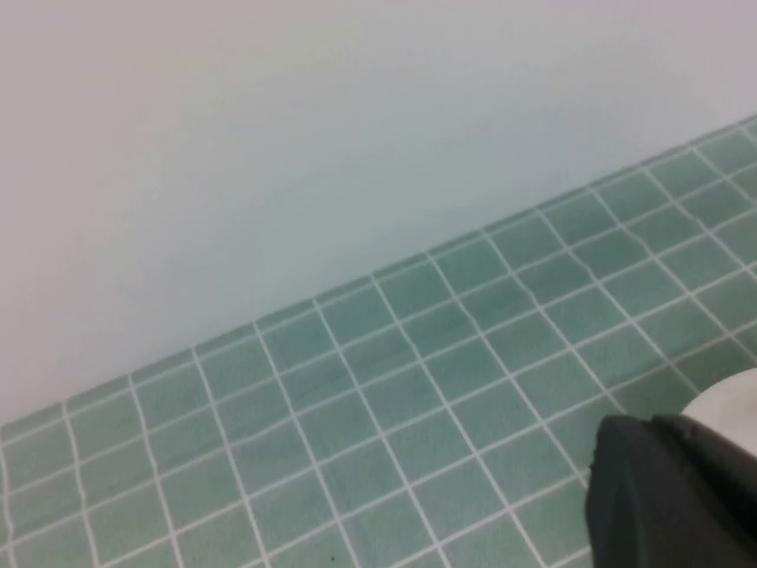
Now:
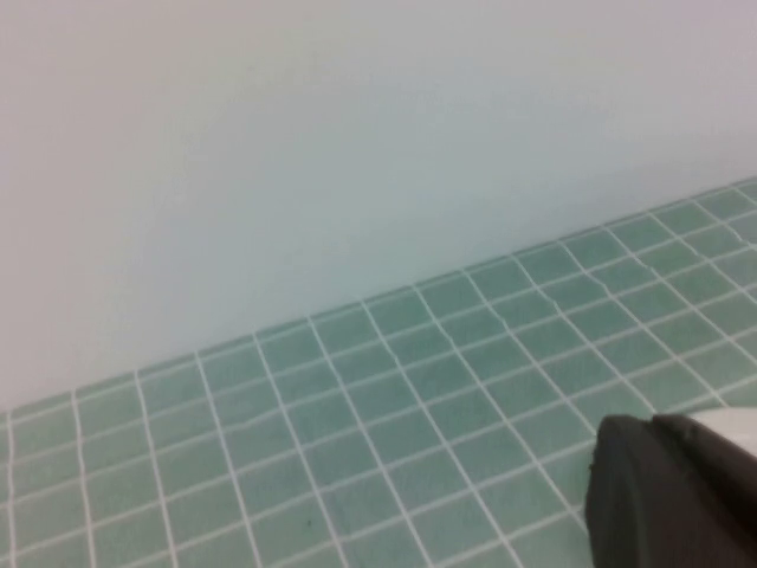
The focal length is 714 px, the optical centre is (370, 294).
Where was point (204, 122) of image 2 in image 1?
[170, 116]
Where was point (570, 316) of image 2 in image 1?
[607, 284]
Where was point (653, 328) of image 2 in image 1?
[701, 295]
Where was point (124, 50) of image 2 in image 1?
[59, 47]
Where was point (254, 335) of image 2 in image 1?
[256, 325]
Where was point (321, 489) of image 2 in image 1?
[342, 516]
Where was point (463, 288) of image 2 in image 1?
[483, 254]
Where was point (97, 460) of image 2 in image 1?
[98, 489]
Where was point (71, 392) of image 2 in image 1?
[62, 404]
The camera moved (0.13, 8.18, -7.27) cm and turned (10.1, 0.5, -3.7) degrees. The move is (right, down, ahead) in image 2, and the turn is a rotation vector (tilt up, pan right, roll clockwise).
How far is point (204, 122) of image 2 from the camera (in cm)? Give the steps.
In image 1: (170, 116)
Lens distortion: small
With the camera's turn undone = (170, 116) rotated by (-10.1, -0.5, 3.7) degrees = (177, 233)
Disparity in y = 233 - 122 = 111 px
Pixels from centre = 233 - 294 = -61 px
Depth = (focal length * move down - pixels from centre * move ahead) / disparity = (714 * 8.18 - (-61) * (-7.27)) / 111 = (5840.52 - 443.47) / 111 = 5397.05 / 111 = 48.6 cm
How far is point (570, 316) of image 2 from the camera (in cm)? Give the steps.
In image 1: (607, 284)
Lens distortion: small
With the camera's turn undone = (607, 284) rotated by (-10.1, -0.5, 3.7) degrees = (600, 426)
Disparity in y = 426 - 316 = 110 px
Pixels from centre = 426 - 294 = 132 px
Depth = (focal length * move down - pixels from centre * move ahead) / disparity = (714 * 8.18 - 132 * (-7.27)) / 110 = (5840.52 - (-959.64)) / 110 = 6800.16 / 110 = 61.8 cm
